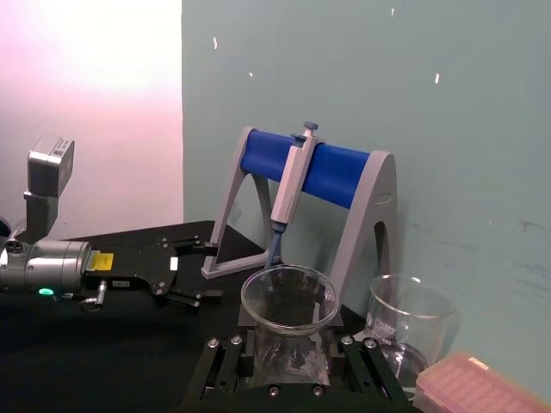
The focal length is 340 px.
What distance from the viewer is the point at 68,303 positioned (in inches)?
20.16

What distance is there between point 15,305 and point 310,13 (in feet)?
2.128

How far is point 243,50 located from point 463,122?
519 mm

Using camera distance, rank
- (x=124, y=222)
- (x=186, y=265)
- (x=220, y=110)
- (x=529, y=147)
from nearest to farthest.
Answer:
1. (x=529, y=147)
2. (x=186, y=265)
3. (x=220, y=110)
4. (x=124, y=222)

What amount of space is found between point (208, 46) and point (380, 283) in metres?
0.744

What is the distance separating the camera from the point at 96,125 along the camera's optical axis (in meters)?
0.953

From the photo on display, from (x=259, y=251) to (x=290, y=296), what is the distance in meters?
0.579

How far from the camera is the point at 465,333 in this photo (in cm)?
40.7

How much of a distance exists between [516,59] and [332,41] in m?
0.270

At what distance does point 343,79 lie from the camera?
1.703 feet

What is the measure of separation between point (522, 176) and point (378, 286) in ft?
0.638

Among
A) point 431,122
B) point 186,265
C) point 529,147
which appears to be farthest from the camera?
point 186,265

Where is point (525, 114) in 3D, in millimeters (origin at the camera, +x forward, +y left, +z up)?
(331, -249, 91)

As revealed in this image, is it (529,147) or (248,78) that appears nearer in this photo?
(529,147)

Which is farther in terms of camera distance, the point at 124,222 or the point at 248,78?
the point at 124,222

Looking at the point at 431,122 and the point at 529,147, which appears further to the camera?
the point at 431,122

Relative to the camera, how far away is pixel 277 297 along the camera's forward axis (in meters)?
0.176

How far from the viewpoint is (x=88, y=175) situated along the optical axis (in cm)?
98.1

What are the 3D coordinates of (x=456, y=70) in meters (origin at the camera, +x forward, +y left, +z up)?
(0.380, -0.207, 0.154)

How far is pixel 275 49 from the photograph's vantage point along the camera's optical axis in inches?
25.47

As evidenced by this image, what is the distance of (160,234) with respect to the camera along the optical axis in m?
0.791

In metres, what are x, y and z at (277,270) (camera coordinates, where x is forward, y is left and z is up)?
(0.174, -0.002, -0.033)

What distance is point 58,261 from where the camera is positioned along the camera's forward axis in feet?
1.141
